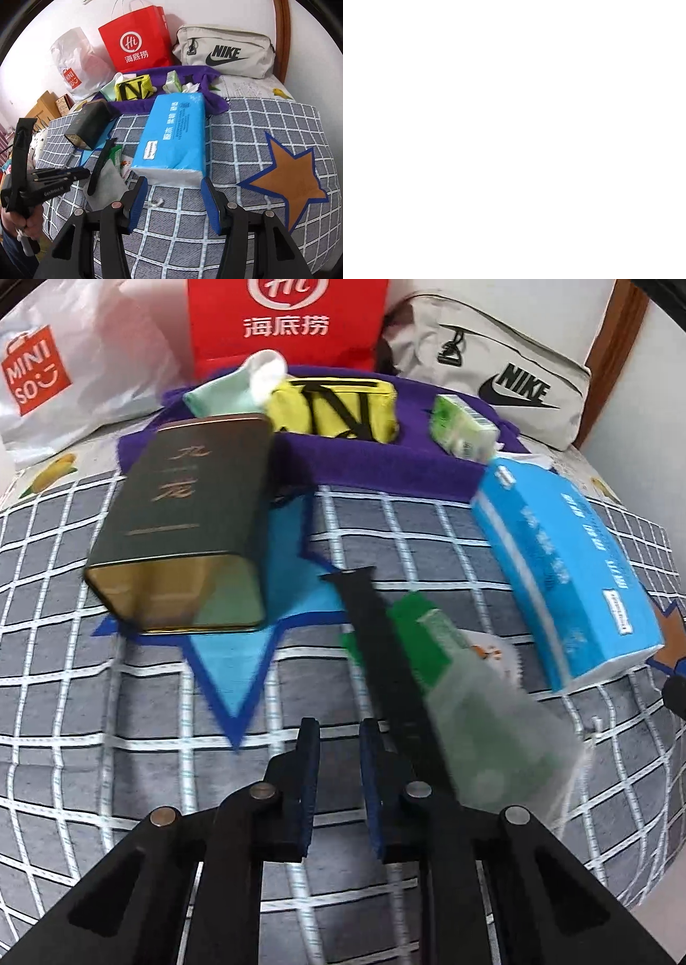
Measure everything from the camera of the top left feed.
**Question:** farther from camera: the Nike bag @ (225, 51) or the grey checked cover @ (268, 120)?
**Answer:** the Nike bag

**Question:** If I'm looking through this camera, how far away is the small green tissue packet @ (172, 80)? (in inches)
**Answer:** 10.4 inches

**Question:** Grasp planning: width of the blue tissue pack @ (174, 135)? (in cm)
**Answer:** 8.7 centimeters

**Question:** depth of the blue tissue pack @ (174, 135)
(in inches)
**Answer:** 6.6 inches

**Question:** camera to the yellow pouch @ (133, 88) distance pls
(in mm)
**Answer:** 322 millimeters

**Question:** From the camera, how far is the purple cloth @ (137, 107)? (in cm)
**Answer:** 29.1 centimeters

